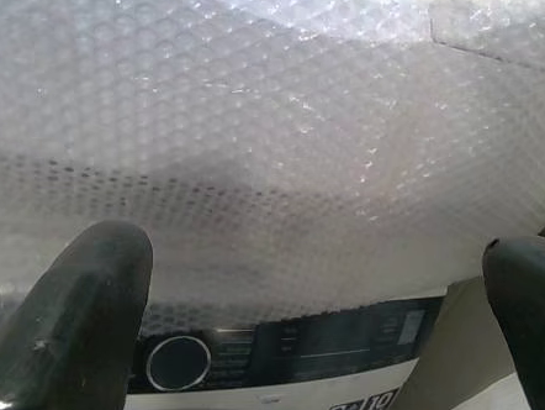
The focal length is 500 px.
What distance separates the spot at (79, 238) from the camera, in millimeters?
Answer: 86
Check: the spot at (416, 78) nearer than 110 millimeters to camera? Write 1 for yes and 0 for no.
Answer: 0
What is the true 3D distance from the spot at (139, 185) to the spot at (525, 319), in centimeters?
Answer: 21.5
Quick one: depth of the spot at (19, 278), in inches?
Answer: 11.4
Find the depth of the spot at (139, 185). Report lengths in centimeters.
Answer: 26.5
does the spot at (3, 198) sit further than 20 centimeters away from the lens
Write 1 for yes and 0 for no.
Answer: 1
